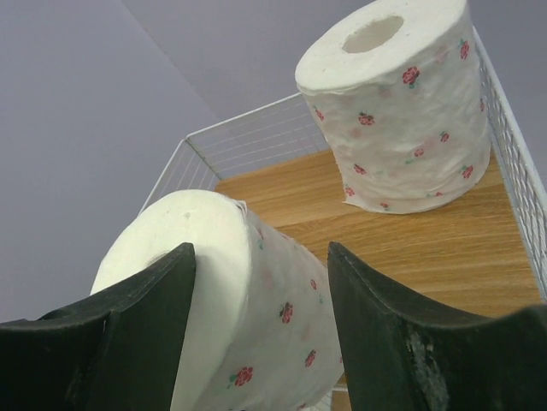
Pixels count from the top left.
How far must the end effector move forward until its tips are level with the white roll located at (x=388, y=81), in metres? No need to be exact. Number only.

0.08

Sideways move to line up with the white roll located at (x=388, y=81), please. (Unit: metres) No need to be exact.

0.07 to the right

